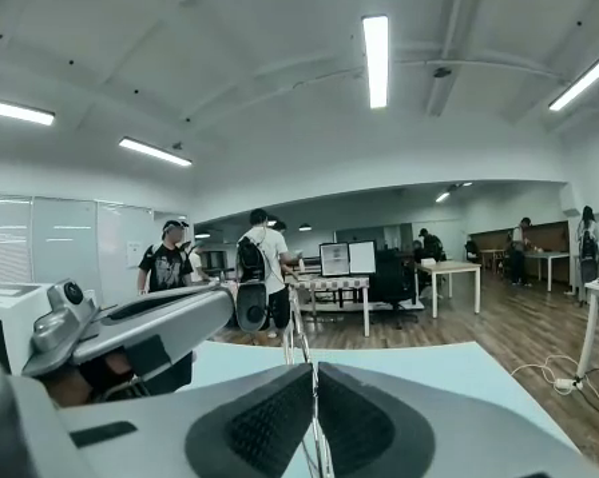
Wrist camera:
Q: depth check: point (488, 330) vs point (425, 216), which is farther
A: Point (425, 216).
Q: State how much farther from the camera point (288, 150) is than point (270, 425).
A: About 3.49 meters.
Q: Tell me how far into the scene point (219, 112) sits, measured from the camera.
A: About 2.98 meters.
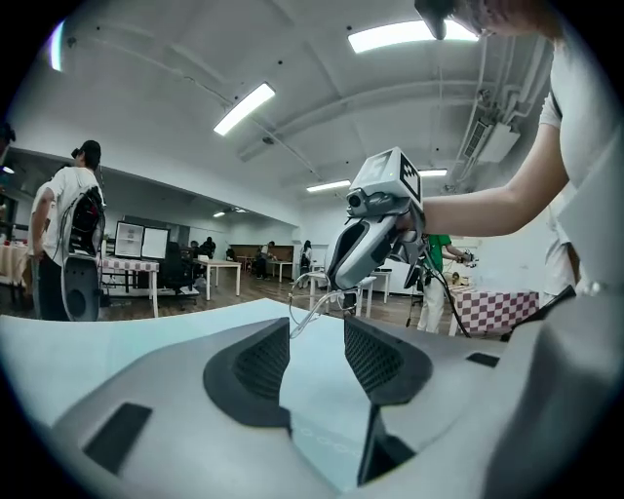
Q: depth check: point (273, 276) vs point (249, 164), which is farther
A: Point (273, 276).
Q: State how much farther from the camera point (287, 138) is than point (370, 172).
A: About 2.32 meters.
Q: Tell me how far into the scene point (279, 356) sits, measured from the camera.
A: About 0.08 meters.
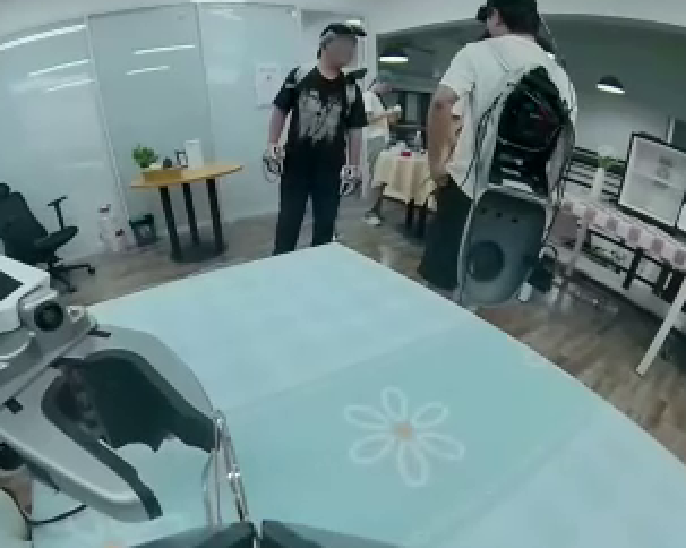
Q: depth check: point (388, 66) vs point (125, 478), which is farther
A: Point (388, 66).
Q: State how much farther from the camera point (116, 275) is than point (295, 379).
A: About 2.05 meters.
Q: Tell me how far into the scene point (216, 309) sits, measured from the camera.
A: About 0.65 meters.
